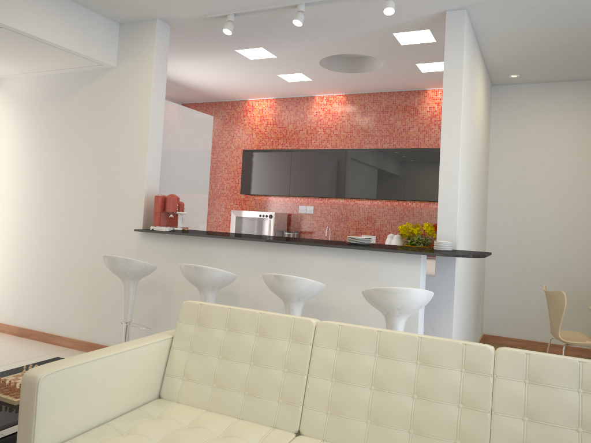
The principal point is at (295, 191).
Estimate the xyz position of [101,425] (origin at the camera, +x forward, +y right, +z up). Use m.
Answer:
(2.24, -0.85, -1.03)

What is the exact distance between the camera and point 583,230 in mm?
5886

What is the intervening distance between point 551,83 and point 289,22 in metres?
3.44

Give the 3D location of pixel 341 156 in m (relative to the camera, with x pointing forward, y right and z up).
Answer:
(6.86, 0.62, 0.47)

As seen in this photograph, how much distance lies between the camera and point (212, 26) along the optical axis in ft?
16.2

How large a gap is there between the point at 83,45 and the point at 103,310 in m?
2.47

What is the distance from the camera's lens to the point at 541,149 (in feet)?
20.1

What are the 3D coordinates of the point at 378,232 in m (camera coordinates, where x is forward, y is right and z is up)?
(6.93, 1.12, -0.56)

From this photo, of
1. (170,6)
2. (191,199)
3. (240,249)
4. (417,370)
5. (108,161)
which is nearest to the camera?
(417,370)

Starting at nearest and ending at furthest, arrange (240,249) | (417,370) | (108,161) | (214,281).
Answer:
(417,370) → (214,281) → (240,249) → (108,161)

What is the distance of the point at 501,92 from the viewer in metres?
6.37

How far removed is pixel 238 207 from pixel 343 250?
426cm

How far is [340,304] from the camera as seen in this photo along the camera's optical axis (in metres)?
3.83

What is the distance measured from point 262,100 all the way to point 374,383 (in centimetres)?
615

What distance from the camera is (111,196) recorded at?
4901 millimetres

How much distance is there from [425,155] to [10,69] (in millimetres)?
4772

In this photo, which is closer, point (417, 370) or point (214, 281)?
point (417, 370)

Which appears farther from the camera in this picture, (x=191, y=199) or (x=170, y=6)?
(x=191, y=199)

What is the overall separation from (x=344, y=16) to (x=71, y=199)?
3198mm

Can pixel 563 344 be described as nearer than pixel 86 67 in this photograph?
No

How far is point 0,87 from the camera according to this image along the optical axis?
5.73 meters

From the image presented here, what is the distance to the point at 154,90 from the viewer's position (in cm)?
480

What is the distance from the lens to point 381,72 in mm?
6149
